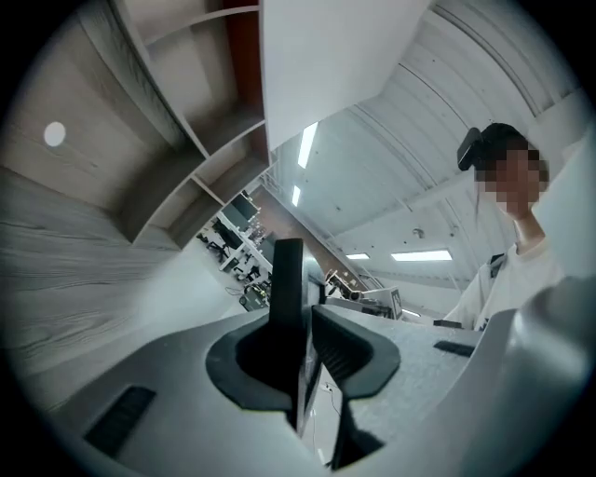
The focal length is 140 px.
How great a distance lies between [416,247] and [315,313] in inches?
125.44

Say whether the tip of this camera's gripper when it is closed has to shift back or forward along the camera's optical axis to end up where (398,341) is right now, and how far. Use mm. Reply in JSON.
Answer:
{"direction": "back", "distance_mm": 58}

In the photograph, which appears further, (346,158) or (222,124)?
(346,158)

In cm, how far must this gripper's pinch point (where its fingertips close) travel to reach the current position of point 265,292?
230.4

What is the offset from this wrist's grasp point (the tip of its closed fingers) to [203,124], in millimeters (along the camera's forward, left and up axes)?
(215, 314, 421)

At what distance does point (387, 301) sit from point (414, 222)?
8.392 feet

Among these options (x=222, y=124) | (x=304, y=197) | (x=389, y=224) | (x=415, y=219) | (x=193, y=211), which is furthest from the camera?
(x=304, y=197)

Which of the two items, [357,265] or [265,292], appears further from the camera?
[357,265]

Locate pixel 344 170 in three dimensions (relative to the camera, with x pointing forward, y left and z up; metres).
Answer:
(2.451, -0.853, 1.285)

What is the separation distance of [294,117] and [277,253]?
839mm

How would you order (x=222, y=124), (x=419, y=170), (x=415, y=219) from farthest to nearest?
(x=415, y=219)
(x=419, y=170)
(x=222, y=124)

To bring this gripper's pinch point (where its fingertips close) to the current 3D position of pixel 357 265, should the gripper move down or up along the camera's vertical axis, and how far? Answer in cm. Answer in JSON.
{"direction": "down", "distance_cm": 87.4}

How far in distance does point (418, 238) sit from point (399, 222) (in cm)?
49.4

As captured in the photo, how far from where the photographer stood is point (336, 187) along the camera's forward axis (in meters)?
2.953

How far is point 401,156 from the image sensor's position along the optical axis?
4.858 feet

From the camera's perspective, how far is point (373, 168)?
1.946m

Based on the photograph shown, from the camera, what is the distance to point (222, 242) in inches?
117.37

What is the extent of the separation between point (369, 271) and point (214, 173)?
16.273 ft

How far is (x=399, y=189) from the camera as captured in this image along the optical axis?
1.872 meters

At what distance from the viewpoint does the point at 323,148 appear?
2.374m

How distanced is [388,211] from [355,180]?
849 millimetres

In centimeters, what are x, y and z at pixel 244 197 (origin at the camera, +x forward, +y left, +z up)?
(278.1, 114.5, 87.4)

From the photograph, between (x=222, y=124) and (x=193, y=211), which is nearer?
(x=222, y=124)

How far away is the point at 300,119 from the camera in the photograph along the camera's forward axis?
2.169 feet

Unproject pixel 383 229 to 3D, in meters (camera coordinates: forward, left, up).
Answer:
(2.726, -1.783, 0.191)

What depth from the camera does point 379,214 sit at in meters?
2.579

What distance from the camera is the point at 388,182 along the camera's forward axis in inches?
75.76
